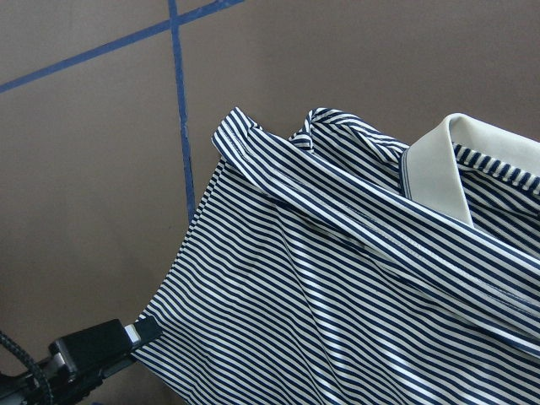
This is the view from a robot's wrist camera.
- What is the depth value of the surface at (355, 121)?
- 11.9 inches
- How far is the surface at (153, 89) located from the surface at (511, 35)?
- 12.2 inches
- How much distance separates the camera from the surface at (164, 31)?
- 15.2 inches
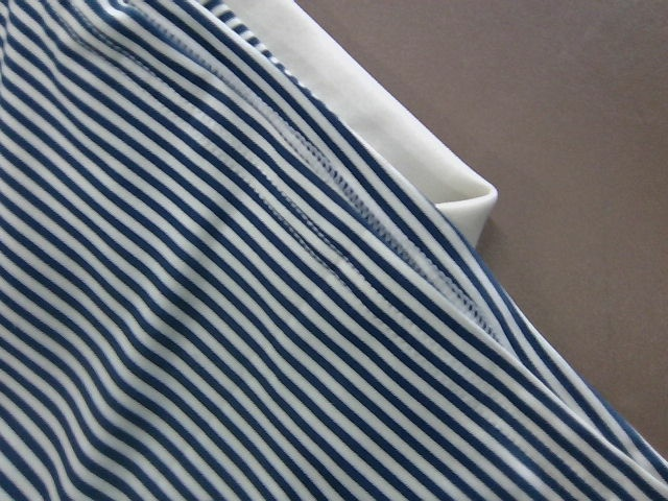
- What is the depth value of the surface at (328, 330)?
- 6.2 inches
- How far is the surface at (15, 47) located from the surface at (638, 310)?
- 9.3 inches
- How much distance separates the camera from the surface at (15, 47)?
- 6.8 inches
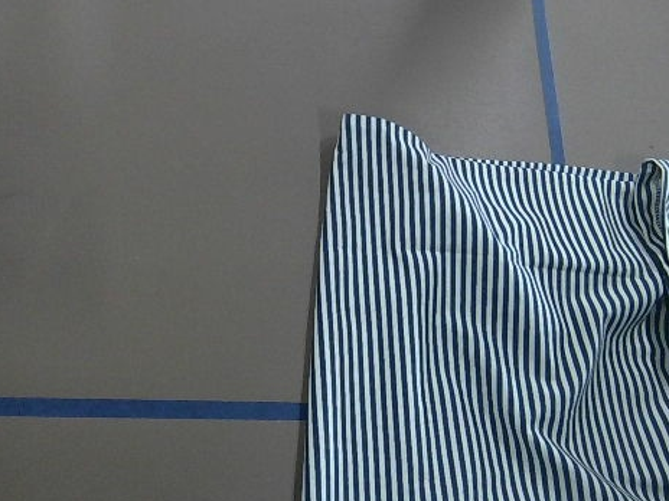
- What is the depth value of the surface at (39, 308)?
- 14.3 inches
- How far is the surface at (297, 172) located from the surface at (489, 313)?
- 5.8 inches
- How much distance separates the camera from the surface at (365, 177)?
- 16.7 inches
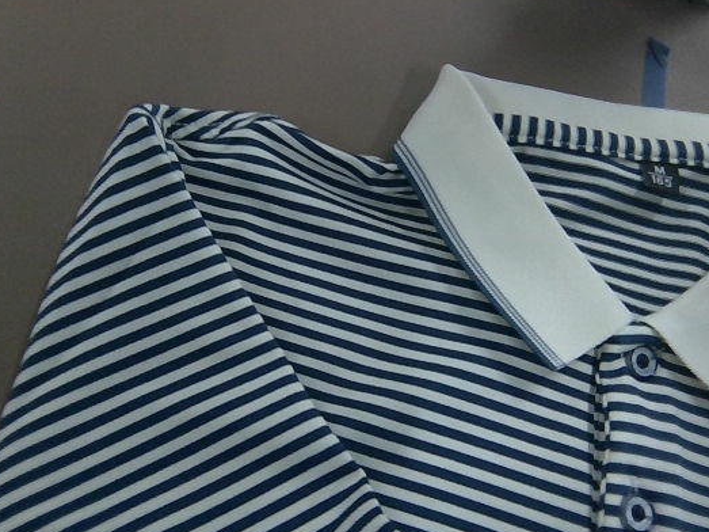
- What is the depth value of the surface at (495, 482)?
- 7.7 inches
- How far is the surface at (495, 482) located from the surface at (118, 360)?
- 4.8 inches
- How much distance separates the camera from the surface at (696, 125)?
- 10.1 inches
